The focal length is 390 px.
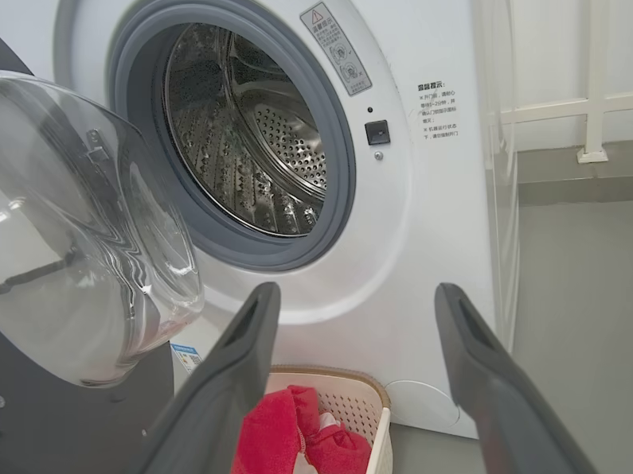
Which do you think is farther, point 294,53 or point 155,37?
point 155,37

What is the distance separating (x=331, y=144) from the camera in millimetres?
369

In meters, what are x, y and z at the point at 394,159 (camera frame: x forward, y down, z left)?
(0.352, -0.071, -0.072)

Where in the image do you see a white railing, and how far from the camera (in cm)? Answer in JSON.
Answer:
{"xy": [592, 104], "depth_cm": 83.2}

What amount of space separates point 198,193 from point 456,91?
0.40 metres

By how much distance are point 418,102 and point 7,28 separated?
0.48 metres

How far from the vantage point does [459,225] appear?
0.34 m

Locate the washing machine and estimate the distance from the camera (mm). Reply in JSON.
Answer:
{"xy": [425, 208], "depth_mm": 346}

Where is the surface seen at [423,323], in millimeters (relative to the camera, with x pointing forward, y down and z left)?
(420, 95, -117)

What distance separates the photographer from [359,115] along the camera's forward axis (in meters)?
0.35

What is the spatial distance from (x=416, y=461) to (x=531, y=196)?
2.296ft

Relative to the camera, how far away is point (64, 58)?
1.494ft

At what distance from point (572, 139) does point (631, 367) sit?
2.075ft

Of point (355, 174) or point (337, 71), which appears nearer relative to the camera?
point (337, 71)

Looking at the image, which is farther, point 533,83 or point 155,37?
point 533,83

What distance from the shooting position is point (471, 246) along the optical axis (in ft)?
1.13

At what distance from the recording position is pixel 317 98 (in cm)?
35.3

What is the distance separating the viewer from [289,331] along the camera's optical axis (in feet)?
1.73

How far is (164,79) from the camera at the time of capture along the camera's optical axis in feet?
1.61
